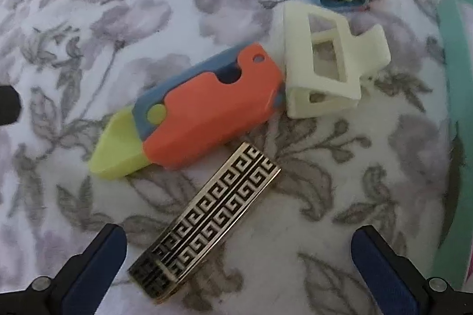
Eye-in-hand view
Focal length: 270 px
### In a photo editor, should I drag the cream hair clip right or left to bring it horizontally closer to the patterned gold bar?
Left

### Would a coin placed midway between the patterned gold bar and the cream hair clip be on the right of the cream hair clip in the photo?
No

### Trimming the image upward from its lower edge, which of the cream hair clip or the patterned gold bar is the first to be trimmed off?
The patterned gold bar

